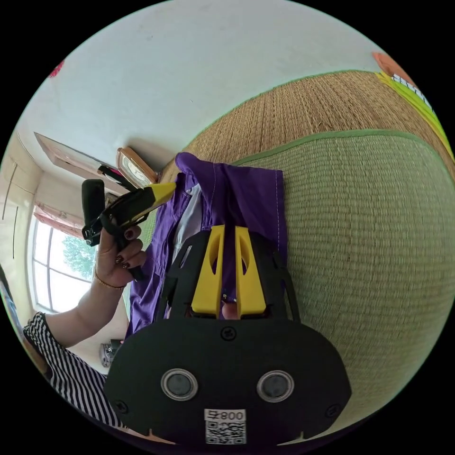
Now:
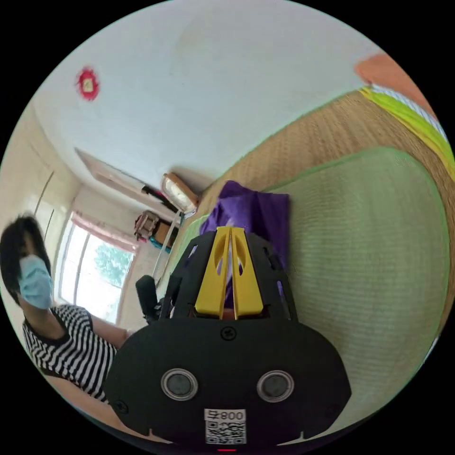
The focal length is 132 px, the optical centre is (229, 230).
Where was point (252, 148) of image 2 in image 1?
[225, 113]
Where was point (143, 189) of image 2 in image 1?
[100, 169]
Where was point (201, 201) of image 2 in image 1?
[161, 179]
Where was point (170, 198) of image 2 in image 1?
[127, 177]
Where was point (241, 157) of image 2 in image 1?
[211, 124]
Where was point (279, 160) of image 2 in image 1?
[263, 124]
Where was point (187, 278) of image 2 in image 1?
on the gripper
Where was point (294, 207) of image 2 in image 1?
[293, 190]
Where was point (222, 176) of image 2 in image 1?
[186, 147]
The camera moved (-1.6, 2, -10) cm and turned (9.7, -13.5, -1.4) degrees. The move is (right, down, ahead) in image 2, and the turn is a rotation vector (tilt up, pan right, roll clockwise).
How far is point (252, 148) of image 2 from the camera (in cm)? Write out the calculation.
Same point in image 1: (225, 113)
Lens distortion: too large to triangulate
Depth by eye ~ 47.2 cm
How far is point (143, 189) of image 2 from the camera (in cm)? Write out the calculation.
Same point in image 1: (100, 169)
Lens distortion: too large to triangulate
Depth by eye ~ 108.2 cm
